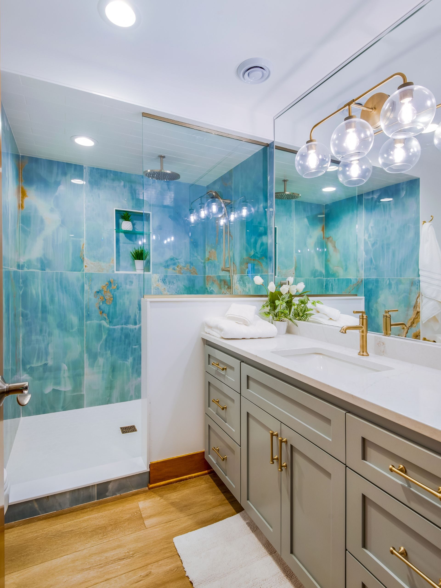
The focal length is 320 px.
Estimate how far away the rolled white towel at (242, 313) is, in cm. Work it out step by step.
Edge pixels: (226, 313), (253, 319)
True size ≈ 18.8 cm
Apparent size = √((253 − 226)² + (319 − 313)²) = 28 px
Distance = focal length × true size ÷ apparent size = 320 × 18.8 ÷ 28 = 214.9 cm
